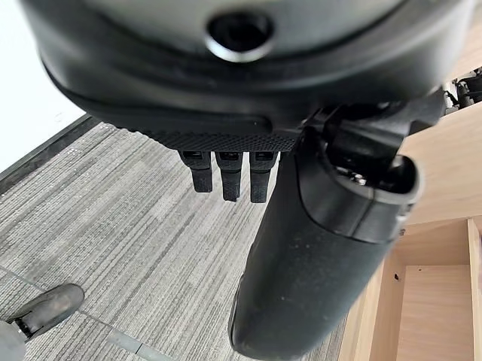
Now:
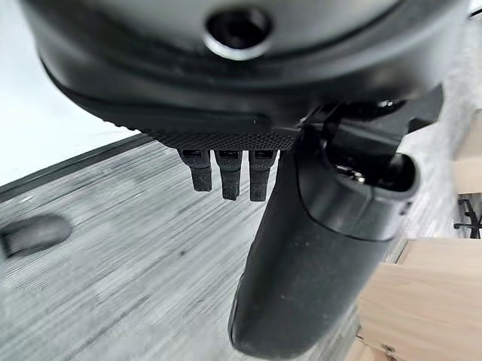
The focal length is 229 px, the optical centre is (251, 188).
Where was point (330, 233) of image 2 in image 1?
on the gripper
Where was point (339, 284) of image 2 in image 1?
on the gripper
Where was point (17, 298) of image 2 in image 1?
[96, 232]
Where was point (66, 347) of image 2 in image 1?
[146, 269]
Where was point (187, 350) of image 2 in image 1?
[243, 266]
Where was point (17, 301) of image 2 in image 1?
[97, 234]
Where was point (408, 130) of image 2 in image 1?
on the gripper
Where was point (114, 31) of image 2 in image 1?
on the gripper
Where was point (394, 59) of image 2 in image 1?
on the gripper
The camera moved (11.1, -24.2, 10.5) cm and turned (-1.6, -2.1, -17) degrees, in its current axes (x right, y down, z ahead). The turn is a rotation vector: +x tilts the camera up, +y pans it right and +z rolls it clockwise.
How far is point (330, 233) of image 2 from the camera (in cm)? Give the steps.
In image 1: it moves with the camera, so can't triangulate
Depth ≈ 5.7 cm
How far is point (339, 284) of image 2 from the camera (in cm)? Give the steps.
In image 1: it moves with the camera, so can't triangulate
Depth ≈ 6.3 cm
